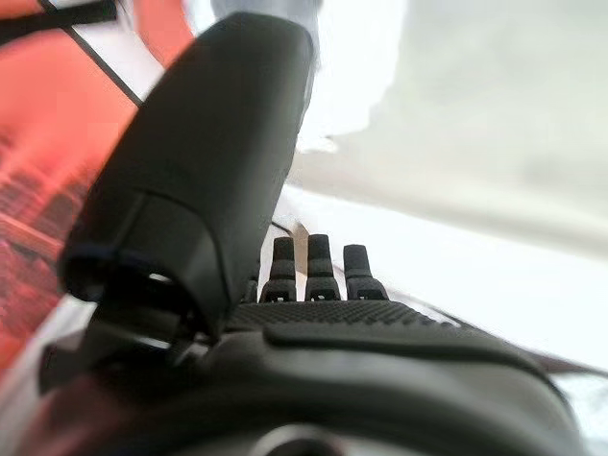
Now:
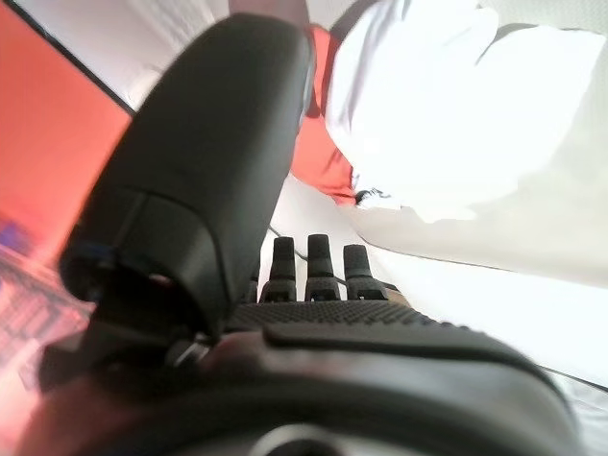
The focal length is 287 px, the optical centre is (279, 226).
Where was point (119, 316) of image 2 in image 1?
on the gripper
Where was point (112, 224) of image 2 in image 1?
on the gripper
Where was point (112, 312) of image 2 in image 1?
on the gripper
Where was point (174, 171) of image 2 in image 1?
on the gripper
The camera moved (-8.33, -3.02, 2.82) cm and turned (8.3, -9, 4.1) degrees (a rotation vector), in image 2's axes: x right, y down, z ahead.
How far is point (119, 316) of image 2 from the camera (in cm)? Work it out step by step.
In image 1: it moves with the camera, so can't triangulate
Estimated depth ≈ 5.1 cm
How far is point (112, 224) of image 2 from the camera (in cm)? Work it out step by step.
In image 1: it moves with the camera, so can't triangulate
Estimated depth ≈ 4.7 cm
